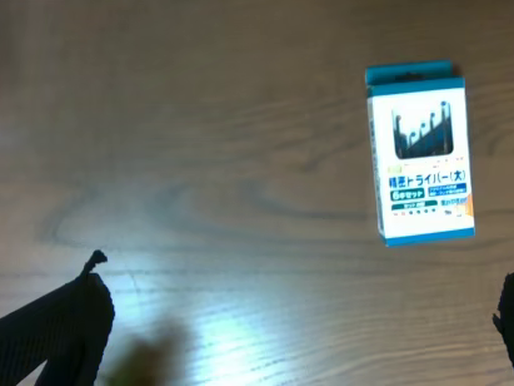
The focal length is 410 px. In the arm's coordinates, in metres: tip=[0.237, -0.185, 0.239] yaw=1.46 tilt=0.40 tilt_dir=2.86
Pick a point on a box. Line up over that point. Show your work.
Box: at (414, 90)
Going straight down, the gripper lands at: (280, 190)
Gap right in the picture ≈ 0.107 m
Gap up in the picture ≈ 0.083 m
Picture right, in the arm's axes = (cos(yaw), sin(yaw)) = (cos(1.46), sin(1.46)) = (0.111, 0.994)
Picture up, in the arm's axes = (-sin(yaw), cos(yaw)) = (-0.994, 0.111)
Move = gap right * picture right + gap up * picture up = 0.107 * (0.111, 0.994) + 0.083 * (-0.994, 0.111) = (-0.071, 0.116) m
Target = tip + move = (0.237, -0.185) + (-0.071, 0.116) = (0.166, -0.069) m
Distance to move = sqrt((-0.071)^2 + 0.116^2) = 0.136 m
Lined up before moving (within 0.02 m)? 0.136 >= 0.02, so no
